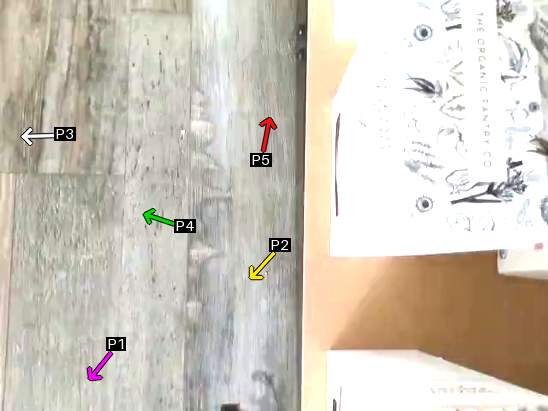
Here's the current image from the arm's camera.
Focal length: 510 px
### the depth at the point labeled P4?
0.444m

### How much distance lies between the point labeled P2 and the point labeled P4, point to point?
0.106m

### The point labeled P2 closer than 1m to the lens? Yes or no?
yes

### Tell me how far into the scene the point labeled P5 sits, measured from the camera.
0.458m

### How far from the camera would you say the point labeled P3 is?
0.446m

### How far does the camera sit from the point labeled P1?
0.425m

